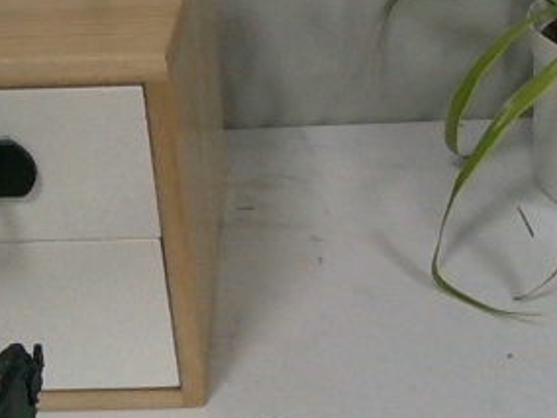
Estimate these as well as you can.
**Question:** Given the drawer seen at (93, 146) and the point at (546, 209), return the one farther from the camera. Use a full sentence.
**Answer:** For the drawer seen at (93, 146) versus the point at (546, 209), the deeper object is the point at (546, 209).

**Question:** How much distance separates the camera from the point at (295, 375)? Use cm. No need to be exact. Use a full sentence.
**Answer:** The distance from the camera to the point at (295, 375) is 47 cm.

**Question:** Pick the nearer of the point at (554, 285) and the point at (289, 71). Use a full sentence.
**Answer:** Of the point at (289, 71) and the point at (554, 285), the one nearer the lens is the point at (554, 285).

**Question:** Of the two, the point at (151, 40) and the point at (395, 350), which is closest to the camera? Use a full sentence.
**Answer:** Weighing the point at (151, 40) against the point at (395, 350) for camera distance, the nearer is the point at (151, 40).

